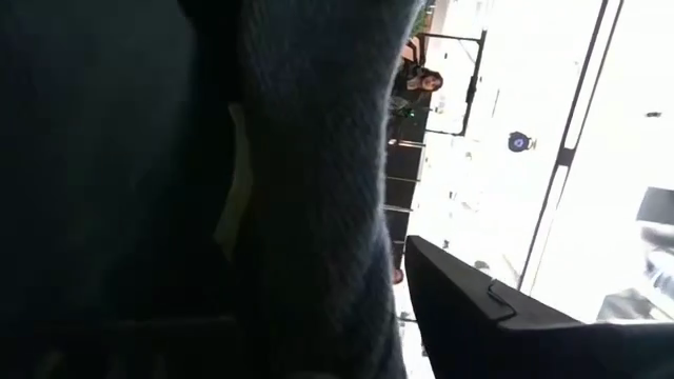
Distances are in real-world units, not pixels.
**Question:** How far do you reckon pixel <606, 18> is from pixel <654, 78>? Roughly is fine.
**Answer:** 56 cm.

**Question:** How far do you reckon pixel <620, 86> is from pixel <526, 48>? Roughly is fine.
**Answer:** 71 cm.

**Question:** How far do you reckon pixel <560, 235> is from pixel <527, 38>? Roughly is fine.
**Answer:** 158 cm.

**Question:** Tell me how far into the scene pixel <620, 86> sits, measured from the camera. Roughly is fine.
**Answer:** 239 cm.

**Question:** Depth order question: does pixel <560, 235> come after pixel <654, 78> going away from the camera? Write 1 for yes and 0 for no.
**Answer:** 1

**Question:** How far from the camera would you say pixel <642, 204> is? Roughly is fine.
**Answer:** 227 cm.

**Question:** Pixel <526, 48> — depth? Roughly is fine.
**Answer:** 268 cm.

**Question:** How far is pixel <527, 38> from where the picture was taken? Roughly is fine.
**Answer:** 267 cm.

